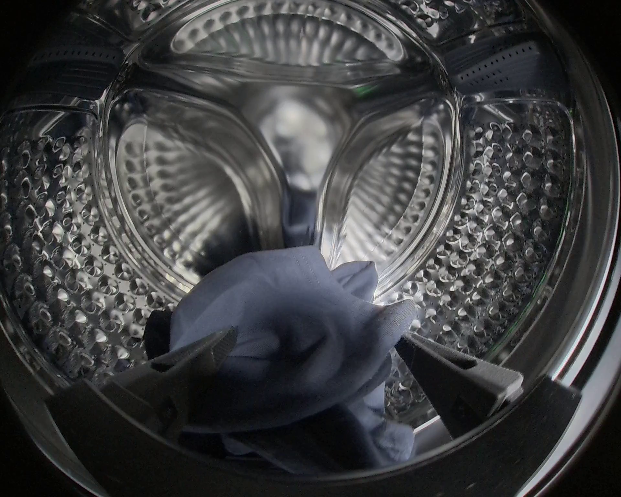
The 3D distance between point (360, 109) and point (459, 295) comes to 24.7 centimeters.
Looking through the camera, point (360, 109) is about 12.9 centimeters away.
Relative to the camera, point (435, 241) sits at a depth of 23.3 centimeters.
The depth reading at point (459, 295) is 16.9 centimeters.
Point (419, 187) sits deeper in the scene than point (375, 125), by 8.9 centimeters.
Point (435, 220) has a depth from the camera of 23.6 centimeters.
